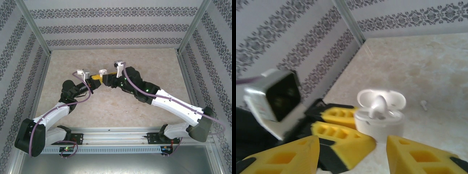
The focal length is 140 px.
Input: I want to know how far the table at [439, 65] is from the camera.
Output: 46.9 cm
Input: How far does the spot at pixel [441, 81] lie from the point of view of this shot?
Output: 43.2 cm
Input: Tell me how far it is between the table at [439, 65] and the spot at pixel [393, 138].
Output: 48.1 cm
Input: how much deeper in the frame is the spot at pixel [412, 43] than the spot at pixel [374, 93]
Output: 46.4 cm
Input: Find the depth of the spot at pixel [243, 6].
Output: 47.7 cm
